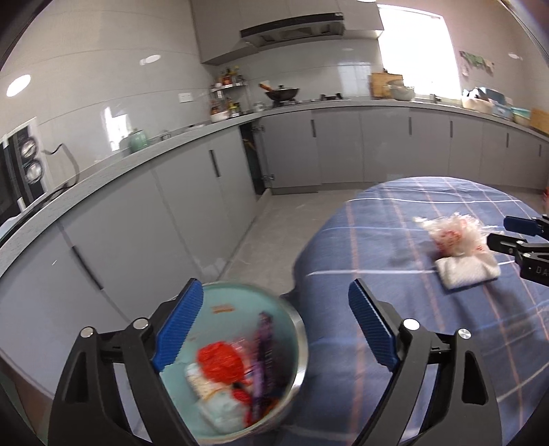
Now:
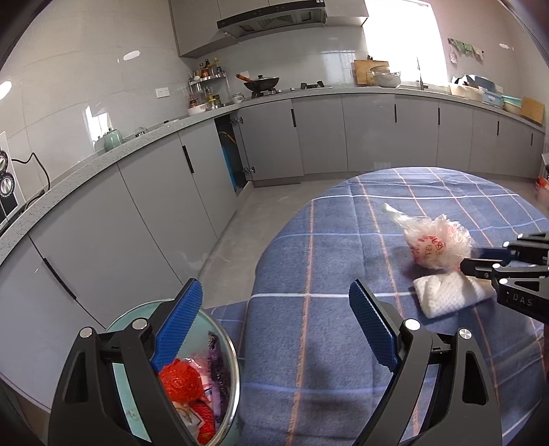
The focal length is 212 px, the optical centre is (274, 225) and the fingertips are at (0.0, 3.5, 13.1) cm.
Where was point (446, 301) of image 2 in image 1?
[462, 275]
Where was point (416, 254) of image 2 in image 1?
[441, 247]
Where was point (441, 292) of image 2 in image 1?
[458, 268]
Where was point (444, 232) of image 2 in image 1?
[459, 225]
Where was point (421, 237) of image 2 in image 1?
[443, 233]
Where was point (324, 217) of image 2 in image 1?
[360, 214]
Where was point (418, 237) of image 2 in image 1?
[440, 234]
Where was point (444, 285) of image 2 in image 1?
[460, 264]
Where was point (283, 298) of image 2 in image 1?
[337, 274]
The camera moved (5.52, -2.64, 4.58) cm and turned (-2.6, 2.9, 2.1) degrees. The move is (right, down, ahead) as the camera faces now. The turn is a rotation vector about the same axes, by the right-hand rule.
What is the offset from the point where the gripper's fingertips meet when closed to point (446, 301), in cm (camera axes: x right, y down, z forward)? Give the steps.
Same point in image 1: (462, 275)
Lens distortion: too large to triangulate
Depth by eye ≈ 13.8 cm
Right of the camera ≈ 16.0 cm
Down from the camera ≈ 7.0 cm
Offset = (right, down, depth) - fingertips = (16.0, 7.0, 13.8) - (0.0, 3.5, 13.1) = (16.0, 3.5, 0.7) cm
Is that point where the fingertips would close? no
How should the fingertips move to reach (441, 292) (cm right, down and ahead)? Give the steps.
Same point in image 1: (458, 268)
Lens distortion: too large to triangulate
Depth by eye ≈ 14.6 cm
Right of the camera ≈ 15.7 cm
Down from the camera ≈ 6.3 cm
Offset = (right, down, depth) - fingertips = (15.7, 6.3, 14.6) - (0.0, 3.5, 13.1) = (15.7, 2.8, 1.5) cm
Is that point where the fingertips would close? no
